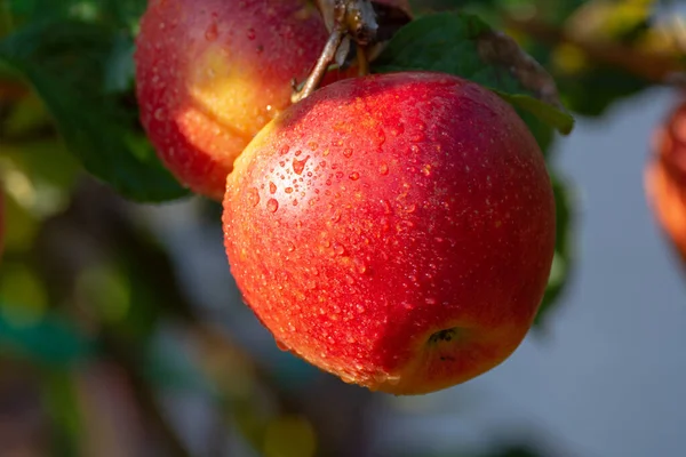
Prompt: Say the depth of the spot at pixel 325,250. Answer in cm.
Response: Its depth is about 30.3 centimeters.

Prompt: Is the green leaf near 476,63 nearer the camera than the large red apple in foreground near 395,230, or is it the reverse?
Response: The large red apple in foreground, it seems.

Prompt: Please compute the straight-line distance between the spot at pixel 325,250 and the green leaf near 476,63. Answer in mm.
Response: roughly 73 millimeters

